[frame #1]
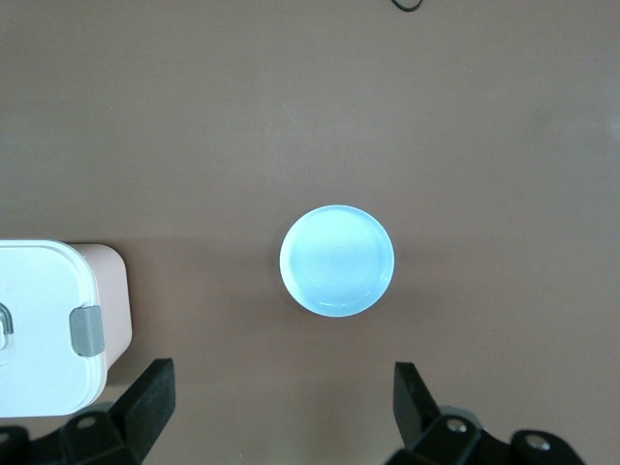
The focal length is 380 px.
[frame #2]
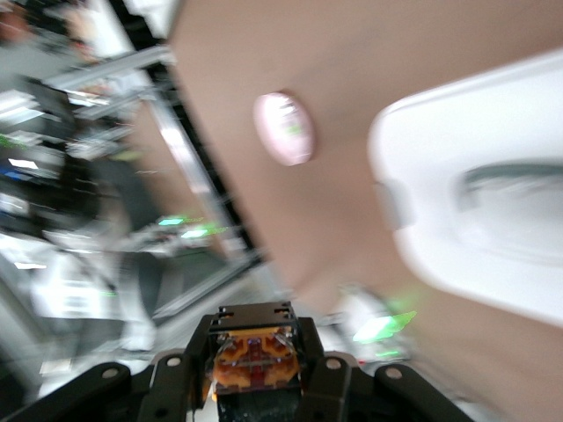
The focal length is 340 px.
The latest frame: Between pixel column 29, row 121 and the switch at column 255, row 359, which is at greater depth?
pixel column 29, row 121
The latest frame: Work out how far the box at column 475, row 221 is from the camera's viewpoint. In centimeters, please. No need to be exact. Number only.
34
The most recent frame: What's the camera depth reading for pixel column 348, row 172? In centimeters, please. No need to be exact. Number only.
75
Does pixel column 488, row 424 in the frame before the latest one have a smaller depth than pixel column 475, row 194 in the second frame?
no
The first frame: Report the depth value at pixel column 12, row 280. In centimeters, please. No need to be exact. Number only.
47
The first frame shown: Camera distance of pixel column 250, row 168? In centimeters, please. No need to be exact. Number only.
61
